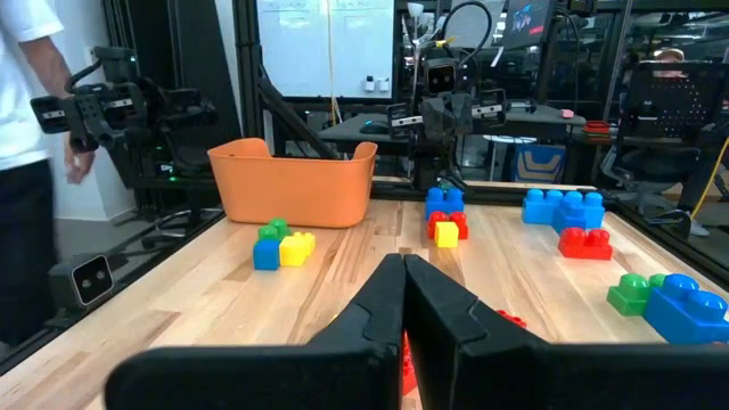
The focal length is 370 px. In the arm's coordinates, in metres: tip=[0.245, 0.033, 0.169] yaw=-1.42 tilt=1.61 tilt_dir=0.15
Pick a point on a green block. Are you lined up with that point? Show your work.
Green block: pixel (629, 294)
Where the gripper would land, going straight down: below the picture
Error right in the picture: about 0.276 m
Error up in the picture: about 0.254 m
Picture right, in the arm's axes = (cos(yaw), sin(yaw)) = (cos(-1.42), sin(-1.42)) = (0.150, -0.989)
Picture up, in the arm's axes = (-sin(yaw), cos(yaw)) = (0.989, 0.150)
Move = error right * picture right + error up * picture up = 0.276 * (0.150, -0.989) + 0.254 * (0.989, 0.150) = (0.293, -0.235) m
Goal = tip + move = (0.245, 0.033) + (0.293, -0.235) = (0.538, -0.202) m
Length of the move = sqrt(0.293^2 + (-0.235)^2) = 0.376 m
Lined up (within 0.02 m)? 0.376 >= 0.02, so no
